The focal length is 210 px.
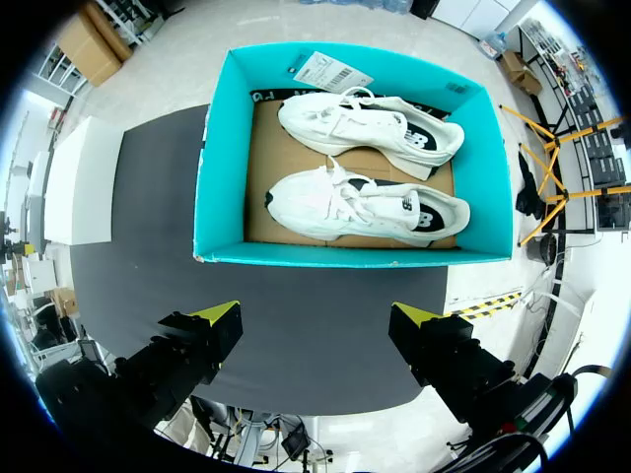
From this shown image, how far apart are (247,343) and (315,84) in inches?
19.16

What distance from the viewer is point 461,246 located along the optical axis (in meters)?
0.32

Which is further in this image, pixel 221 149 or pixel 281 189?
pixel 281 189

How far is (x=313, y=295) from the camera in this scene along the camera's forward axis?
34.9cm

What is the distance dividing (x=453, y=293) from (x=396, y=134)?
1.103 feet

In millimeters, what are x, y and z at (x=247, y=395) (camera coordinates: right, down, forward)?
(-159, 376, 352)

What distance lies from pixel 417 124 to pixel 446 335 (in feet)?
1.13

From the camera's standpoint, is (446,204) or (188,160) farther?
(188,160)

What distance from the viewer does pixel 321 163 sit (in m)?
0.34

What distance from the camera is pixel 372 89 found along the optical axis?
0.942ft

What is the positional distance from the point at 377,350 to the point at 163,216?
51.1 cm

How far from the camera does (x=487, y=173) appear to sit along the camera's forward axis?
241mm

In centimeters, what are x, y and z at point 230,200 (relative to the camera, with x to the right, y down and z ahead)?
(-12.2, -4.5, 27.3)

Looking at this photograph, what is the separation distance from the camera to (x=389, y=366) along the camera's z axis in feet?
1.16

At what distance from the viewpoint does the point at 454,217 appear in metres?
0.26

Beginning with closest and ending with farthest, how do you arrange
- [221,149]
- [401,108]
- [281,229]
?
[221,149]
[401,108]
[281,229]

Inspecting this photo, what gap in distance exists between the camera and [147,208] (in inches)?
13.57
